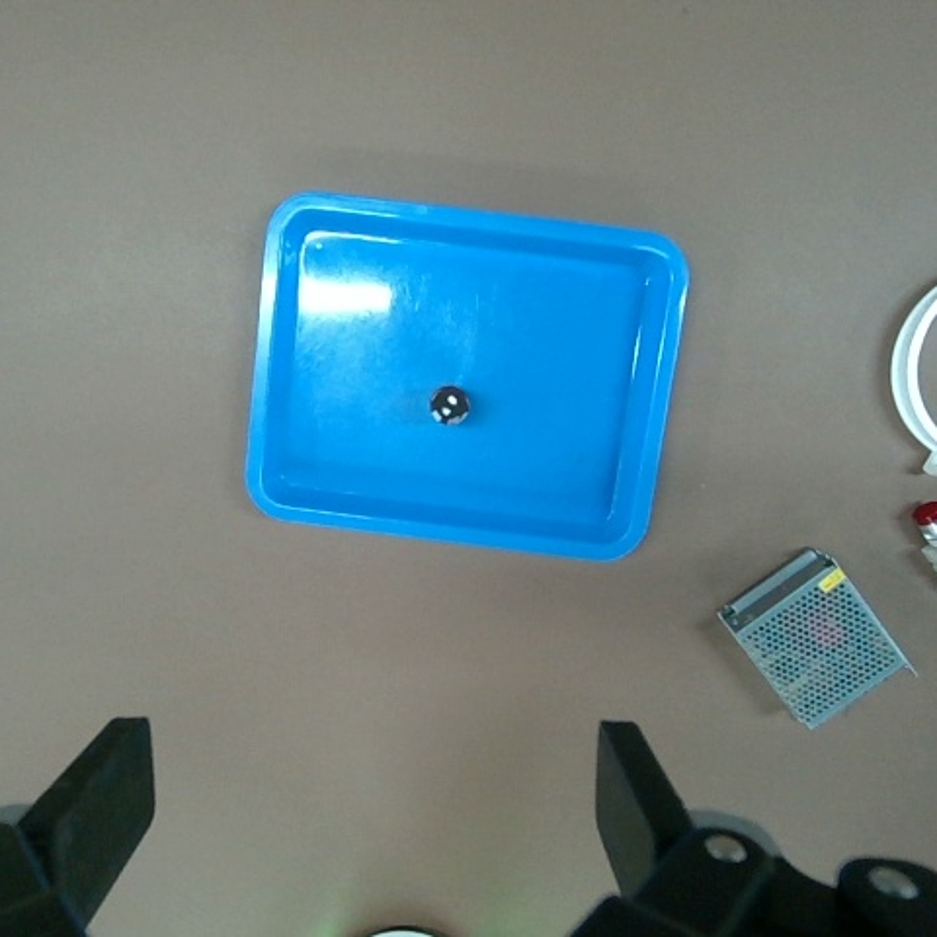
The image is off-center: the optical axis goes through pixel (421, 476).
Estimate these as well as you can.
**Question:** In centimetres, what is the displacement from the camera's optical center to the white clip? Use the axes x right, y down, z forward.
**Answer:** (39.3, -6.3, 60.6)

